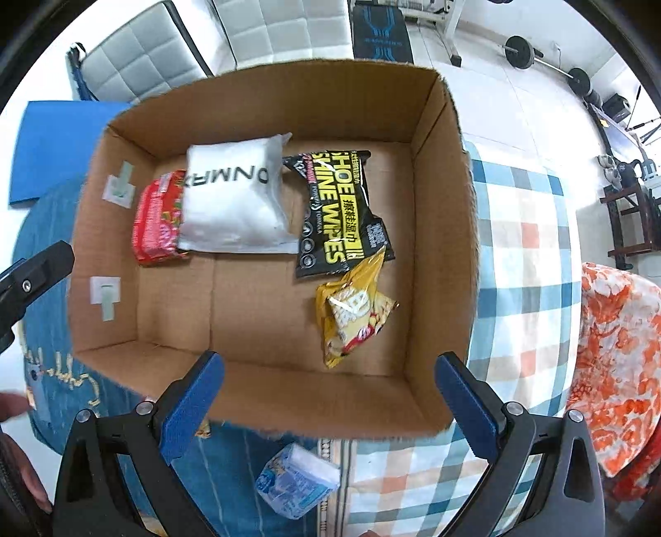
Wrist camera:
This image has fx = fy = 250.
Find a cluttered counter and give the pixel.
There isn't a cluttered counter in this view.
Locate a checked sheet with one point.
(525, 256)
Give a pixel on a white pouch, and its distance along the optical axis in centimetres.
(231, 203), 23.2 centimeters
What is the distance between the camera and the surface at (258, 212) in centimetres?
~23.8 centimeters.
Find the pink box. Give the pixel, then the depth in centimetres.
This image doesn't seem to have a pink box in it.
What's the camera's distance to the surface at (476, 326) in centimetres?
~25.9 centimeters.
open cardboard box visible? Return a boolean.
True
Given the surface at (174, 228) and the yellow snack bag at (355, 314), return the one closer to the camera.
The yellow snack bag at (355, 314).
